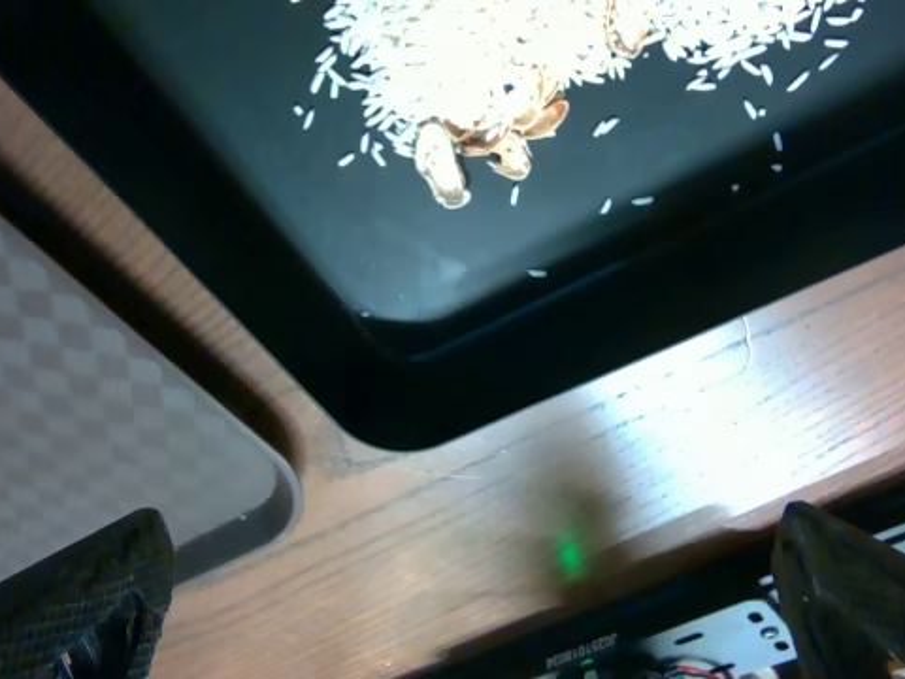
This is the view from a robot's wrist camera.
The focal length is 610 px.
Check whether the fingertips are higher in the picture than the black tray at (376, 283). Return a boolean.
False

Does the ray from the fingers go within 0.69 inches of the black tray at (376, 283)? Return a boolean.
False

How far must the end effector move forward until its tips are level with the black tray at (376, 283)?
13.6 centimeters

